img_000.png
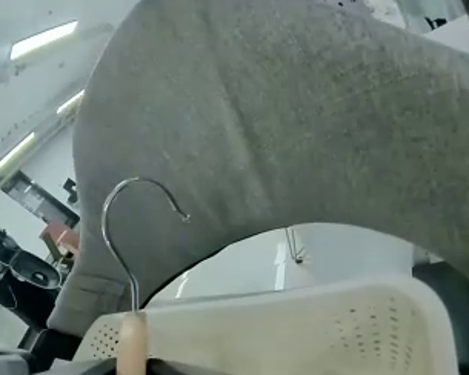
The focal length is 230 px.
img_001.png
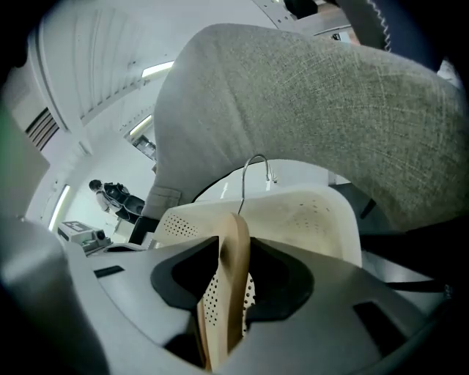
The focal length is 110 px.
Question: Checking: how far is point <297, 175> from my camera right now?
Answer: ~0.889 m.

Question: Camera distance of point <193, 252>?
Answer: ~0.067 m.

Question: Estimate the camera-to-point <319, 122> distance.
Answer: ~0.078 m.

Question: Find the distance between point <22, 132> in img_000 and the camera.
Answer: ~3.439 m.

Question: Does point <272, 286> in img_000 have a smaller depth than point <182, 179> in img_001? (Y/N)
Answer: N.

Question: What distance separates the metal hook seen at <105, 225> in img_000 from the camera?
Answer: ~0.260 m.

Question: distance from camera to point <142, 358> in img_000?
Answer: ~0.075 m.

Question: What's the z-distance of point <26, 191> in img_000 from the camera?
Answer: ~4.222 m.

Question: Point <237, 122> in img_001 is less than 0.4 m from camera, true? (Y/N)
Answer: Y.

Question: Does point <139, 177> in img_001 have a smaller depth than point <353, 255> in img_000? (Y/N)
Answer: N.

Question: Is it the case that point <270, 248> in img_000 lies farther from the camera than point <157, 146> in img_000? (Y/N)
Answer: Y.

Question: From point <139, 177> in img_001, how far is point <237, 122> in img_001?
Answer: ~3.661 m.

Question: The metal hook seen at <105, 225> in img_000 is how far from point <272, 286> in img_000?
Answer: ~1.069 m.

